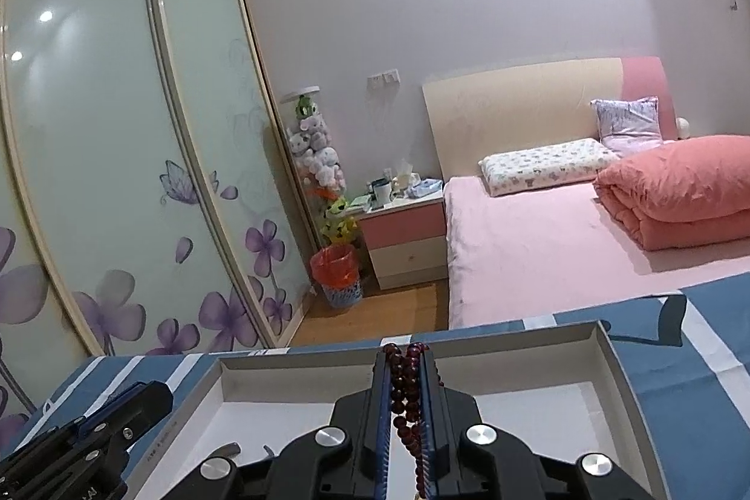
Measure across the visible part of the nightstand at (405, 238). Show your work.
True size ≈ 46.7 cm
Endpoints: (398, 199), (414, 283)
Size in the image = √((414 - 398)² + (283 - 199)²) = 86 px
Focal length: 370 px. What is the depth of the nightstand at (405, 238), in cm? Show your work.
Distance from the camera = focal length × true size / size in the image = 370 × 46.7 / 86 = 200.9 cm
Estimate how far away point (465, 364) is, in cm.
26.3
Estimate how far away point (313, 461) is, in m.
0.07
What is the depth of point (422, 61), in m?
1.85
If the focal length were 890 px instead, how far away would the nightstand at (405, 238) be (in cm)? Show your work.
Distance from the camera = focal length × true size / size in the image = 890 × 46.7 / 86 = 483.3 cm
